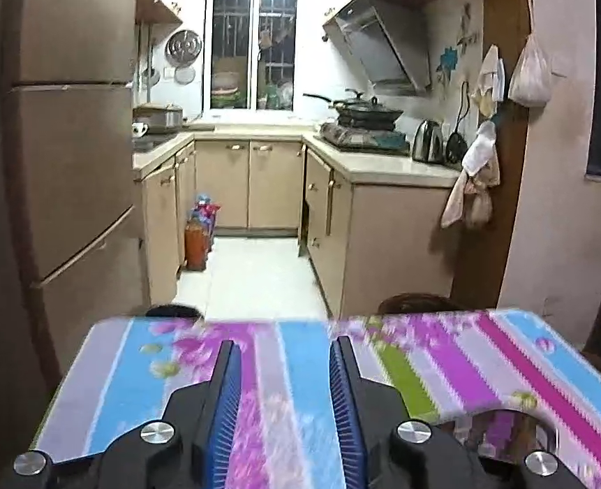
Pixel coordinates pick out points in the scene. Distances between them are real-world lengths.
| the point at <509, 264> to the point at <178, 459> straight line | 1.69 metres |
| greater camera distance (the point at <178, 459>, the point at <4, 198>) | the point at <4, 198> |
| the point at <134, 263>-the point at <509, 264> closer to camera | the point at <134, 263> |
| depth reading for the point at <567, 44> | 1.28 metres |
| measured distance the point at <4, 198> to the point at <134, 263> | 0.61 metres |
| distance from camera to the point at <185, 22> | 3.03 metres |
